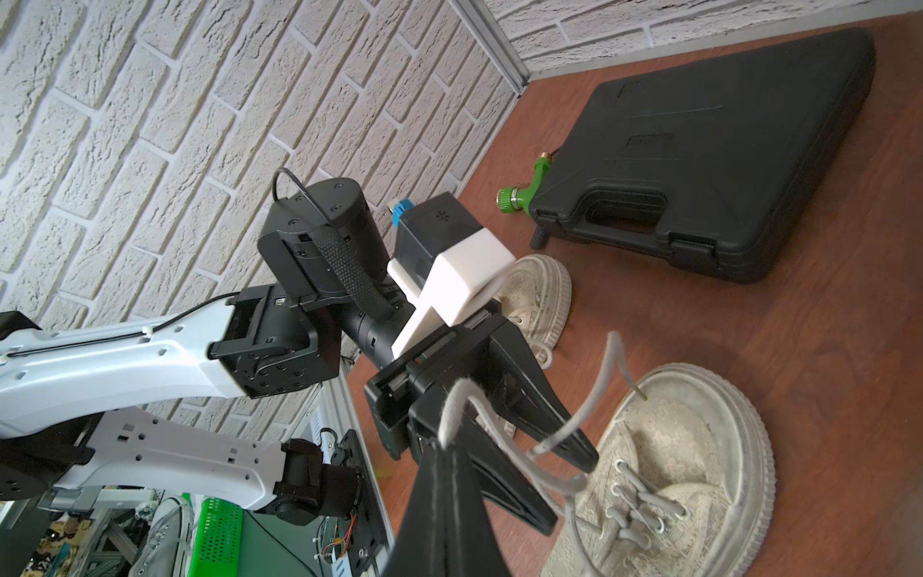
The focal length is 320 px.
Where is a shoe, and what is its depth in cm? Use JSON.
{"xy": [674, 503], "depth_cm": 21.1}
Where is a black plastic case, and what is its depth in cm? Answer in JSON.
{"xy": [693, 157], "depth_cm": 28.1}
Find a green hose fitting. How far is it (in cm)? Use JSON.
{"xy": [514, 199], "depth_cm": 49.9}
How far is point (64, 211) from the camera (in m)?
0.487
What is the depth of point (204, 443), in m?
0.384
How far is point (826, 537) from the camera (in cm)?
19.3
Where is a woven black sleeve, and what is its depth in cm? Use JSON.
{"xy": [351, 273], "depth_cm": 21.5}
